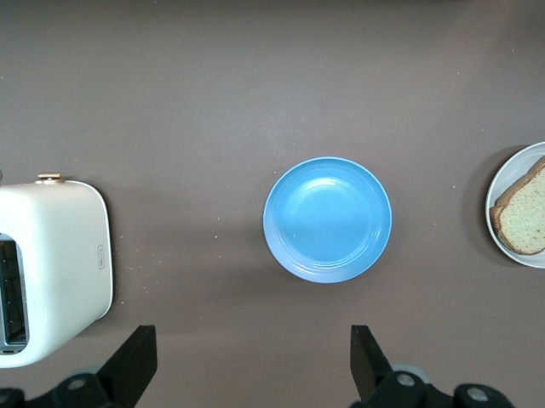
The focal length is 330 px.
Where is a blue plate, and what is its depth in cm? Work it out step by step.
Position in the image: (328, 210)
Endpoints: (263, 220), (391, 220)
Span in pixels = 391 - 263 = 128 px
True span ~ 19.8 cm
Distance from the camera = focal length * true span / span in pixels = 330 * 19.8 / 128 = 51.0 cm
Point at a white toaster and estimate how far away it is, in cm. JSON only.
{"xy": [55, 252], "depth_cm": 40.5}
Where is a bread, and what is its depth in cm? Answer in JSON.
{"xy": [517, 216], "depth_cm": 50.4}
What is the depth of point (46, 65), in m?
0.515
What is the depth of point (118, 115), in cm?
52.1
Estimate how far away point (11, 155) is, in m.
0.532
